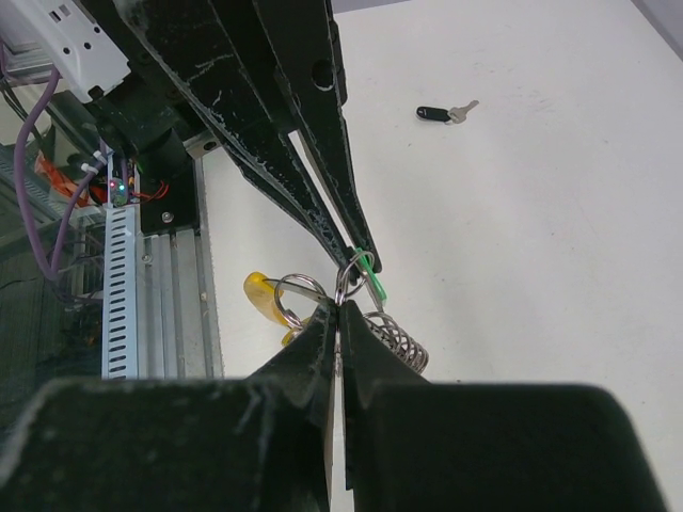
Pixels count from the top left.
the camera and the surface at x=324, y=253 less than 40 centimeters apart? no
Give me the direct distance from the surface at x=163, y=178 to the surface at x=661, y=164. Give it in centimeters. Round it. roughly 63 centimeters
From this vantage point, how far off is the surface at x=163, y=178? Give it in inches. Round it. roughly 21 inches
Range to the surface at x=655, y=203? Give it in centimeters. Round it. roughly 50 centimeters
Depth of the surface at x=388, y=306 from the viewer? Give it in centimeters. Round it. roughly 45 centimeters
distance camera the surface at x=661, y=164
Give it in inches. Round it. roughly 21 inches
